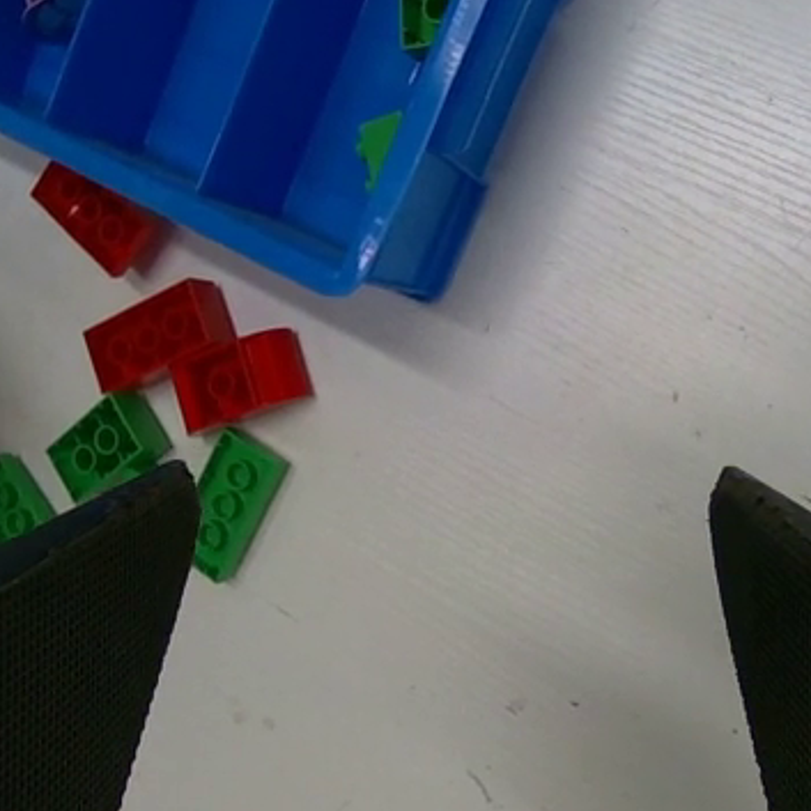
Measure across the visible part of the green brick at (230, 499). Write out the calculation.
Real size ≈ 6.4 cm
Opposite edges: (198, 566), (258, 445)
Size in the image = √((258 - 198)² + (566 - 445)²) = 135 px
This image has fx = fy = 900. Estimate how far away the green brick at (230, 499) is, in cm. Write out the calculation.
Depth = focal length × real size / size in the image = 900 × 6.4 / 135 = 42.7 cm
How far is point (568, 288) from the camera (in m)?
0.362
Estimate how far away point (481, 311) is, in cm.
37.4
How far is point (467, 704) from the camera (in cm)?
37.8
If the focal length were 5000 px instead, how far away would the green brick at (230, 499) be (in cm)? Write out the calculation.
Depth = focal length × real size / size in the image = 5000 × 6.4 / 135 = 237.0 cm
